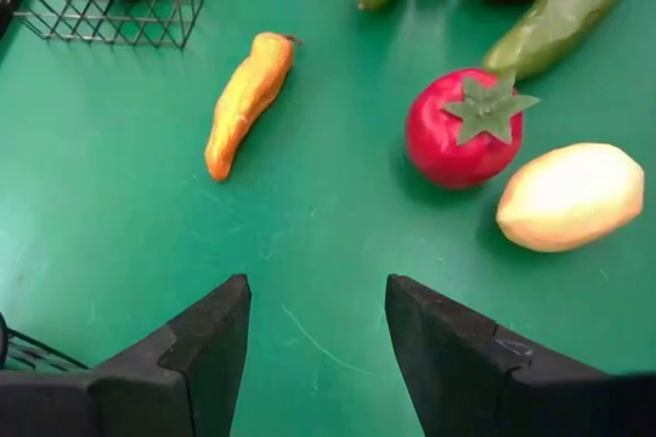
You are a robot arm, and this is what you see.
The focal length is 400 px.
Q: How far do the fingertips need to slide left or right to match up with the red tomato at [456, 164] (centimetres)?
A: right: 8.9 centimeters
Q: Quick check: fingertips to the red tomato at [456, 164], along the approach axis, how far (centimetres)?
A: approx. 12.6 centimeters
